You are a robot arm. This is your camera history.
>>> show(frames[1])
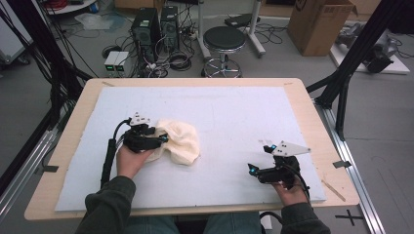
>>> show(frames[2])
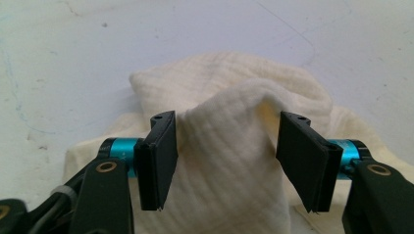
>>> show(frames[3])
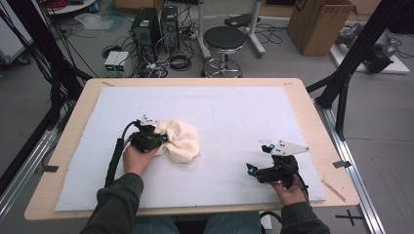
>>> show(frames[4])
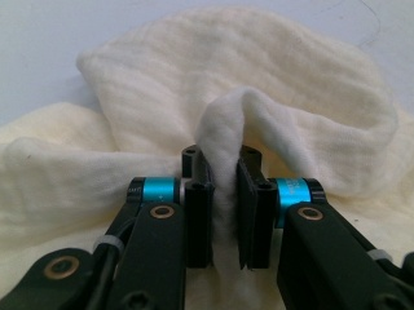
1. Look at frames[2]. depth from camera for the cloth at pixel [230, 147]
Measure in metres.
0.108 m.
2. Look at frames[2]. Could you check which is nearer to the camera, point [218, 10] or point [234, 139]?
Point [234, 139].
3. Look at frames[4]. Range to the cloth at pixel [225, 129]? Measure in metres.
0.098 m.
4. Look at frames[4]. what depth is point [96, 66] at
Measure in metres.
0.120 m.
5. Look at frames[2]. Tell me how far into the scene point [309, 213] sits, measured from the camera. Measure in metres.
0.128 m.
